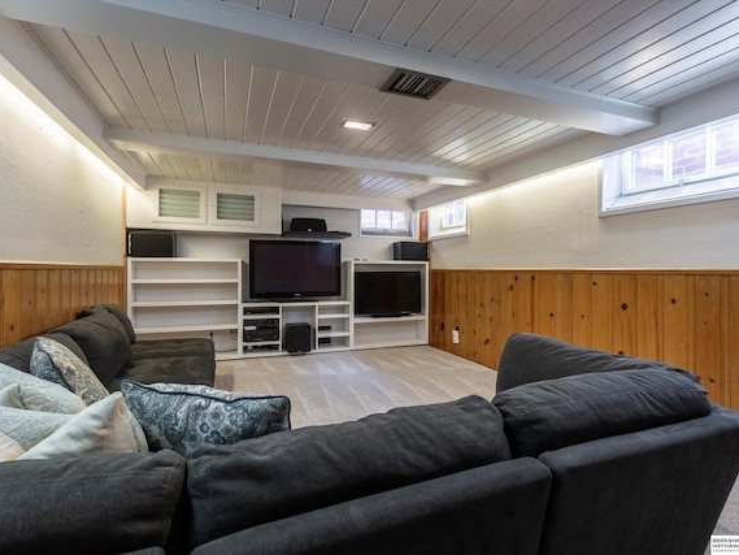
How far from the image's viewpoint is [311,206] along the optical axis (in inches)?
197

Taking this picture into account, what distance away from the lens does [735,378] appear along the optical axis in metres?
2.06

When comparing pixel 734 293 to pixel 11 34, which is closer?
pixel 11 34

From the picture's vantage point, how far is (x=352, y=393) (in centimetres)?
315

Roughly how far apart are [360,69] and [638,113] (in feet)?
6.22

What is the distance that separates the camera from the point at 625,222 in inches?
106

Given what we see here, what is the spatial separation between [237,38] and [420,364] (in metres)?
3.53

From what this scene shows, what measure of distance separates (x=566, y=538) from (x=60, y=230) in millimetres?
3166

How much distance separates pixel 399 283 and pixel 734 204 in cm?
357

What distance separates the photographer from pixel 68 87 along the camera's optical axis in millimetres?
2092

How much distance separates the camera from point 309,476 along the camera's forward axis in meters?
0.70

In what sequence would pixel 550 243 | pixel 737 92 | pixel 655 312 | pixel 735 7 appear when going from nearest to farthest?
pixel 735 7 → pixel 737 92 → pixel 655 312 → pixel 550 243

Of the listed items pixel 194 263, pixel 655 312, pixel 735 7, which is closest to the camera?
pixel 735 7

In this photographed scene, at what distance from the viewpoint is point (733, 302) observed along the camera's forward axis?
2.07 metres

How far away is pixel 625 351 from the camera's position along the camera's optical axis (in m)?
2.66

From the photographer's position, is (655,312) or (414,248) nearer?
(655,312)

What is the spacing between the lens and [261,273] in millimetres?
4548

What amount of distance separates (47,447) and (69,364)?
2.83 ft

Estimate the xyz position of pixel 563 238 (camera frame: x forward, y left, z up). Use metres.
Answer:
(3.22, -1.75, 0.35)

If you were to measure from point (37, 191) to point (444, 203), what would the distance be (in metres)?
4.03

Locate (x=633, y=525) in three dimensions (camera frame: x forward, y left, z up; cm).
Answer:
(96, -72, -67)

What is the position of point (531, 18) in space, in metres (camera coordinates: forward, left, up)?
(1.53, -0.70, 1.12)

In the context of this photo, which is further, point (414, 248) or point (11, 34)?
point (414, 248)
